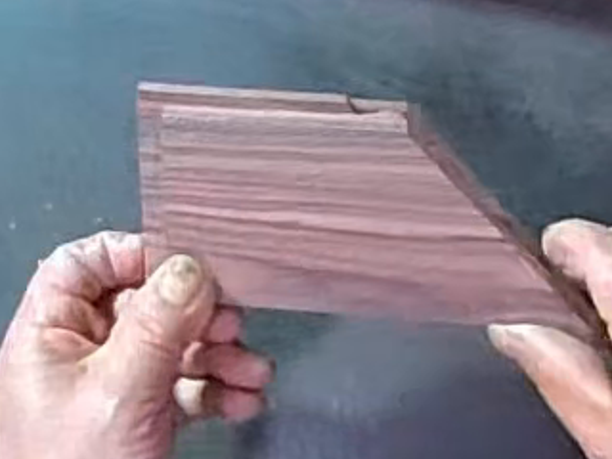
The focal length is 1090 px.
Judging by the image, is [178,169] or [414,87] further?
[414,87]

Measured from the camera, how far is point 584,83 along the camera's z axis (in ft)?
1.519

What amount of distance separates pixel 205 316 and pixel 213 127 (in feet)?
0.225

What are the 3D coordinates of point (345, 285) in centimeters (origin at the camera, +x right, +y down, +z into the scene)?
(1.4, 2.0, 37.9)

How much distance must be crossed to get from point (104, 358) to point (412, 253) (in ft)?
0.361

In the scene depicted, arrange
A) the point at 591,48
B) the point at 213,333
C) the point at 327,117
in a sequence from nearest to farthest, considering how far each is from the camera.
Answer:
the point at 327,117
the point at 213,333
the point at 591,48

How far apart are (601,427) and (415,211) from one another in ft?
0.303

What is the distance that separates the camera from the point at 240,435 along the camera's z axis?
475mm

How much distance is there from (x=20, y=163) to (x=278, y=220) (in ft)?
0.586

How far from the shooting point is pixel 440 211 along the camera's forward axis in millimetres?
363

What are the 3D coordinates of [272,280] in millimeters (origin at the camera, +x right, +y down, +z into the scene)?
(-12, 18, 381)

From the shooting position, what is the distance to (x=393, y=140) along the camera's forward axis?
0.355 m

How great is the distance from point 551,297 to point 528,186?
0.337ft

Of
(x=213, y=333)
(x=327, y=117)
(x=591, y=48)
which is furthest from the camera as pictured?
(x=591, y=48)

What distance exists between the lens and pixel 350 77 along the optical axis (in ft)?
1.580

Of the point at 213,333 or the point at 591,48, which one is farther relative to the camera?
the point at 591,48

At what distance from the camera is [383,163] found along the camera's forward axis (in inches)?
14.05

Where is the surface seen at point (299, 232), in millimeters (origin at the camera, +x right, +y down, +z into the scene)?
(-2, 1, 372)

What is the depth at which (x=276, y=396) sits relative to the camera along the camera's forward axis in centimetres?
47.5

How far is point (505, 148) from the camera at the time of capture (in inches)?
18.30

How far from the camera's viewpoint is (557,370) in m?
0.366

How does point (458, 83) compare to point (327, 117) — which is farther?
point (458, 83)
